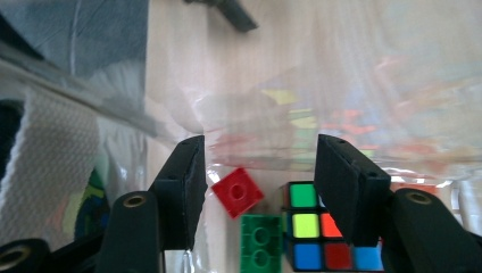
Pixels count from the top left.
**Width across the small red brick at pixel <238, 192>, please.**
I'd put it at 0.031m.

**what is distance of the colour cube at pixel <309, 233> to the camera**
It's 0.155m away.

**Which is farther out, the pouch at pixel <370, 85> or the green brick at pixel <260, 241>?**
The pouch, I'd say.

